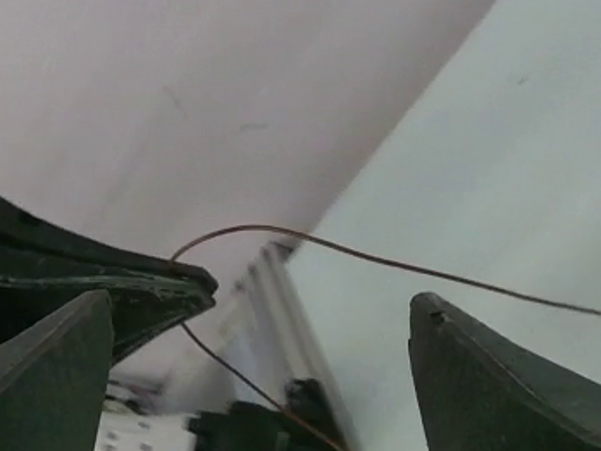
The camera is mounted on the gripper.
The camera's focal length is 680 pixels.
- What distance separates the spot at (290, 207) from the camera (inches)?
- The depth of the spot at (290, 207) is 32.4 inches.
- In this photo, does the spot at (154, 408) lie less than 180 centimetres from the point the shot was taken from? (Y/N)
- Y.
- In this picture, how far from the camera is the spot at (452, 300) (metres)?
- Looking through the camera, the spot at (452, 300) is about 0.583 metres away.
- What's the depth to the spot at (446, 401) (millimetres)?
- Measured from the camera, the spot at (446, 401) is 116 millimetres away.
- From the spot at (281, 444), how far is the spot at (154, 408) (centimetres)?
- Measured in 3D, the distance from the spot at (281, 444) to the spot at (154, 408) is 43.1 centimetres.
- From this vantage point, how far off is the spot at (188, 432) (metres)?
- Seen from the camera, the spot at (188, 432) lies at a depth of 0.539 metres.
